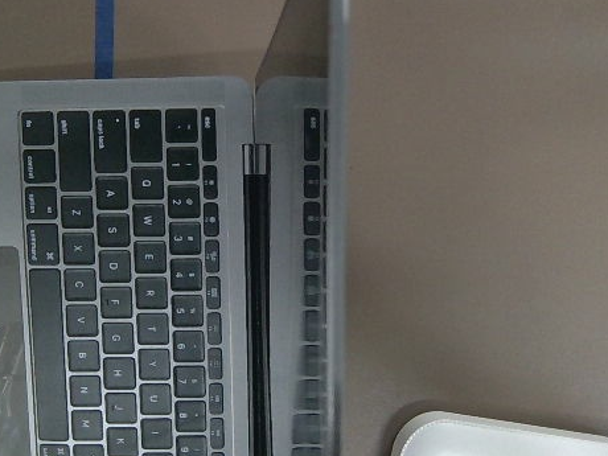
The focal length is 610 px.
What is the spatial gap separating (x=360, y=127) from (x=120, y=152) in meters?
0.137

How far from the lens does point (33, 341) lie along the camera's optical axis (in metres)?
0.330

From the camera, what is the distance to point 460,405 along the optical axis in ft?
1.264

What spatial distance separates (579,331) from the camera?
0.396 m

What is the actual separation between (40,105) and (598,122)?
1.076ft

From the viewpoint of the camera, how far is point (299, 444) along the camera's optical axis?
18.0 centimetres

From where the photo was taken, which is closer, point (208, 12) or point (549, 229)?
point (208, 12)

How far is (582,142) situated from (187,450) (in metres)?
0.302

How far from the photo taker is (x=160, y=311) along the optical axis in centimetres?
34.1

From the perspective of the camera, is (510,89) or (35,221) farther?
(510,89)

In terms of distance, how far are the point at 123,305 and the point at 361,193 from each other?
151mm

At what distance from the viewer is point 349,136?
36.1 centimetres

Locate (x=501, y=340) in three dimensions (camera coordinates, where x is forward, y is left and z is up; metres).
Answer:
(0.387, -0.123, -0.070)

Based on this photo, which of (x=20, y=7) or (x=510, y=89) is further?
(x=510, y=89)

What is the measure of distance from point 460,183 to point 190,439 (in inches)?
8.66

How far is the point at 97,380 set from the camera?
0.336 m

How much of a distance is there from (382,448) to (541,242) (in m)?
0.161

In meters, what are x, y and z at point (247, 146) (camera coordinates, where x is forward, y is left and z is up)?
(0.340, 0.031, 0.045)

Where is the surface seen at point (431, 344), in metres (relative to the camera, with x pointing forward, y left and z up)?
(0.379, -0.078, -0.072)

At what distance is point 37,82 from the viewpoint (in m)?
0.323

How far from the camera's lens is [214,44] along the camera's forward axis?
344mm
